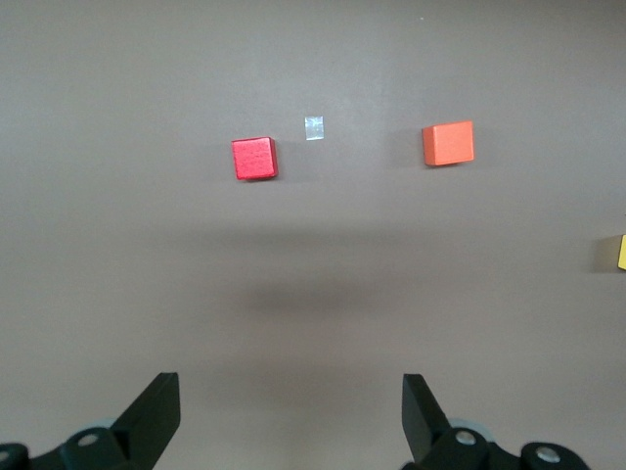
Hey, how wide's the orange cube near (448,142)? Answer in mm.
60 millimeters
How about the red block near (252,154), does it exceed 40 millimeters across? (yes/no)
yes
